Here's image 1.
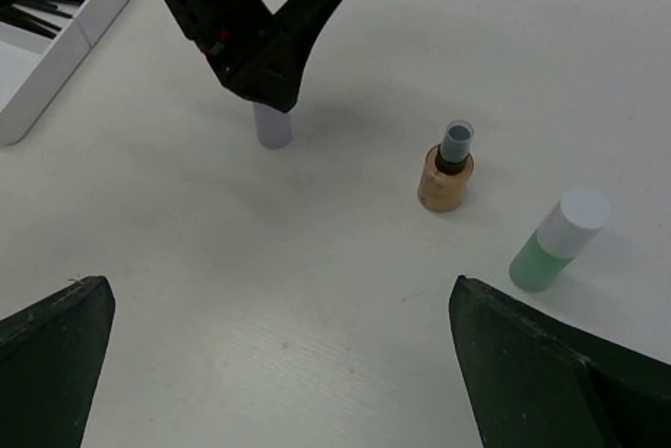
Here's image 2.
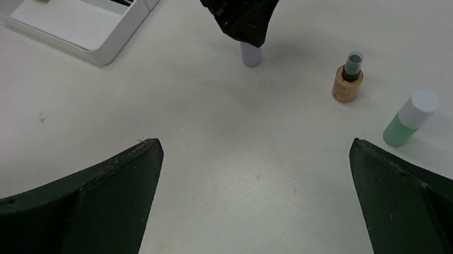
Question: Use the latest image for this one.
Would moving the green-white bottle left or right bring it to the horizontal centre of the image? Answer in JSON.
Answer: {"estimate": "left"}

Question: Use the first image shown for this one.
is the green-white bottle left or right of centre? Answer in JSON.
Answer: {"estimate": "right"}

